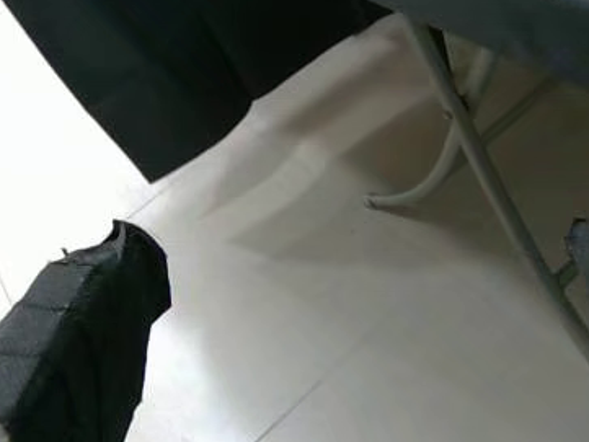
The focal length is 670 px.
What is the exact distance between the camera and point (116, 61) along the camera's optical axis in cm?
85.9

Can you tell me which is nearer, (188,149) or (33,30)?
(33,30)

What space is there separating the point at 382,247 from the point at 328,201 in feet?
0.47

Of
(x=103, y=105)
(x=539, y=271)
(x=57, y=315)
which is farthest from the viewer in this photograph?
(x=103, y=105)

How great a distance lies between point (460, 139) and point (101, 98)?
1.625 ft

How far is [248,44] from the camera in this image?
36.94 inches

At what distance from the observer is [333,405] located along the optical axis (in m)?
0.85

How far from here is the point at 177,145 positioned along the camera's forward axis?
38.66 inches

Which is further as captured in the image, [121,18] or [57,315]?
[121,18]

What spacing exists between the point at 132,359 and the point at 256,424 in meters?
0.82

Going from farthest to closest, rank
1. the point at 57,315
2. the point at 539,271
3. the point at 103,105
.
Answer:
1. the point at 103,105
2. the point at 539,271
3. the point at 57,315

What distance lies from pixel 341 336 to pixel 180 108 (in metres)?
0.39

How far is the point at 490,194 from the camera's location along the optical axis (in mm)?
676

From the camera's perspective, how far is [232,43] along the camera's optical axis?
0.93 meters

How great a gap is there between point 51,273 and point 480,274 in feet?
2.81

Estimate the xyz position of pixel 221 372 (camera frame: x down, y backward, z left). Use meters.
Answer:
(0.210, -0.942, 0.101)

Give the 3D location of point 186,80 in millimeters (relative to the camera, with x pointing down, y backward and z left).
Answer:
(-199, -927, 151)

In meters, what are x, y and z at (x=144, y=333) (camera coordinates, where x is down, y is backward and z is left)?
(0.016, -0.098, 0.022)

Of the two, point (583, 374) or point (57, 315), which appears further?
point (583, 374)

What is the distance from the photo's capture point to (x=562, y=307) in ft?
2.39

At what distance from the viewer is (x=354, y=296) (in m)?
0.94

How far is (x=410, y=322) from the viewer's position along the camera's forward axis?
88.3 centimetres

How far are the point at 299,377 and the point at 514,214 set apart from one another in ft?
1.24
